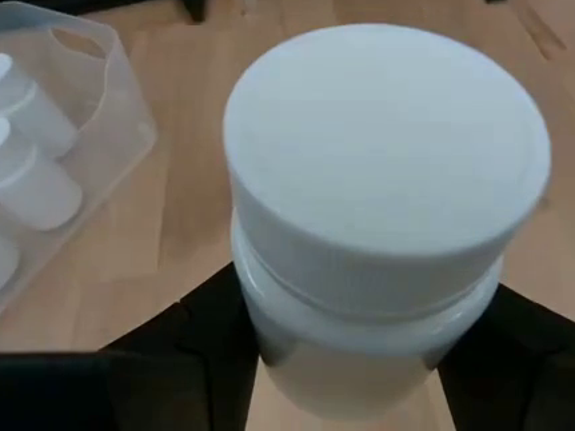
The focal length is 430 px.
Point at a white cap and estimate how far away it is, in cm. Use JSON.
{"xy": [388, 144], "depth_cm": 5.5}
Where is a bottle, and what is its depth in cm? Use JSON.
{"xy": [18, 176], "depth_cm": 24.3}
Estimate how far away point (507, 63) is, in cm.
30.4
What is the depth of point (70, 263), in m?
0.268
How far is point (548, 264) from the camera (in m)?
0.220
